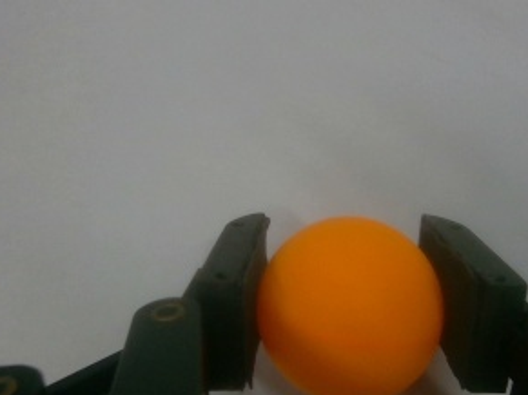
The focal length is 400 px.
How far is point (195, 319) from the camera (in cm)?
6.4
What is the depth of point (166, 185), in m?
0.131
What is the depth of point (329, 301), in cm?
7.1
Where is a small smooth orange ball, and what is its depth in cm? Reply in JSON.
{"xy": [351, 314], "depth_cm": 7.0}
